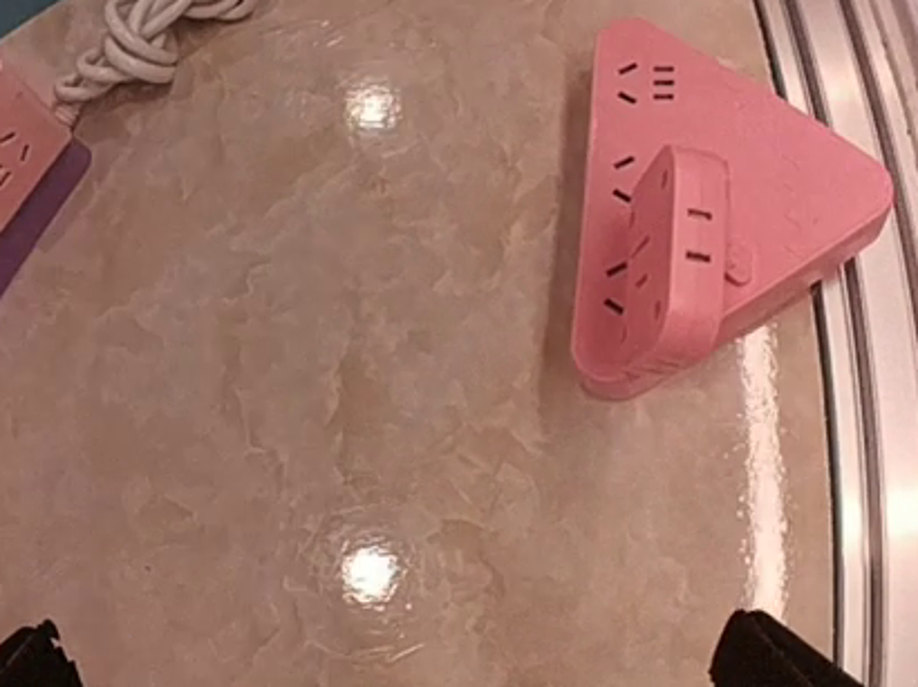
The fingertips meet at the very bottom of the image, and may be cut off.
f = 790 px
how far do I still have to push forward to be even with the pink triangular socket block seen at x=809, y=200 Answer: 173 millimetres
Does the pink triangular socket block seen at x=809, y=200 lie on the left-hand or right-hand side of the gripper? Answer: right
